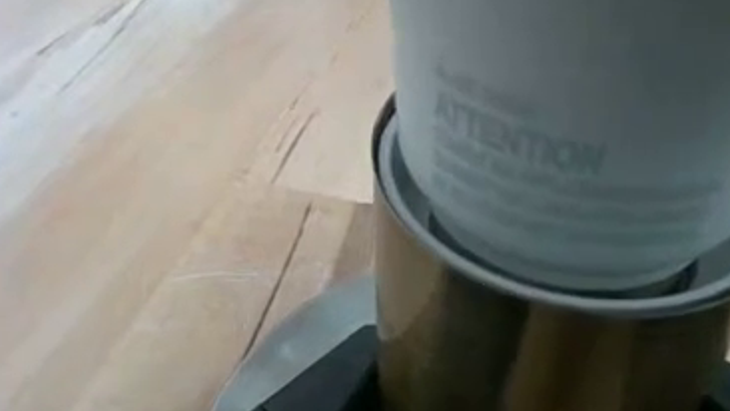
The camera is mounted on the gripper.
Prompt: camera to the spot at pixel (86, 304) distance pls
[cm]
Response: 15.2 cm.

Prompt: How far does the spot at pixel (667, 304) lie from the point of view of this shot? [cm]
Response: 5.2 cm.

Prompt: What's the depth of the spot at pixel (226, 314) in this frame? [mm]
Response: 148 mm.

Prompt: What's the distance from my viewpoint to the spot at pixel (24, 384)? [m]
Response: 0.136 m.

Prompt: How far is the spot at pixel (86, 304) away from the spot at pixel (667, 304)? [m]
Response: 0.133 m.

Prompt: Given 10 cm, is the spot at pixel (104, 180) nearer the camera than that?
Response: No.

